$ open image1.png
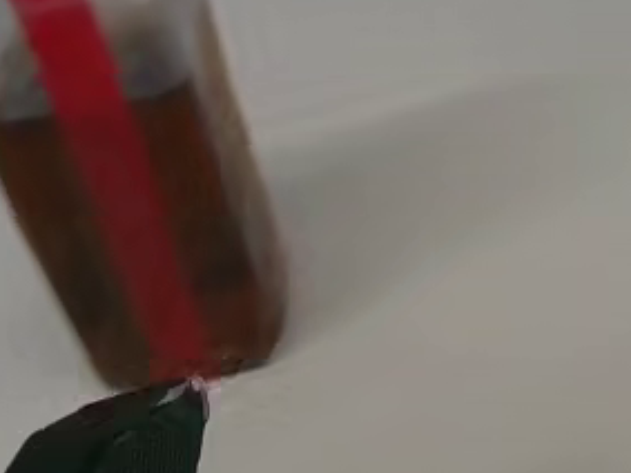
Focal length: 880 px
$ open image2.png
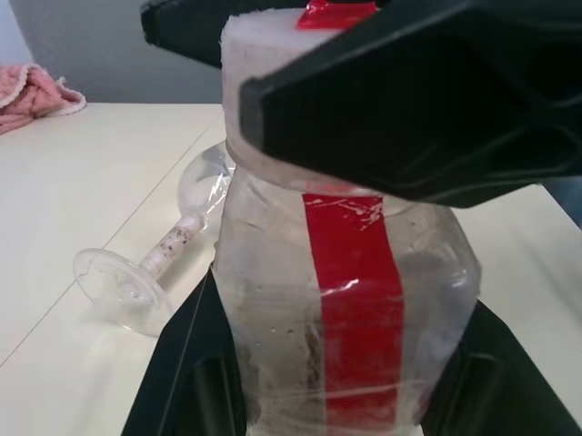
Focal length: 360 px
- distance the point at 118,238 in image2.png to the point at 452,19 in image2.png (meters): 0.31
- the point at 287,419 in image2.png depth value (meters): 0.06
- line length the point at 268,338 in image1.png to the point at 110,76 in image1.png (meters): 0.07
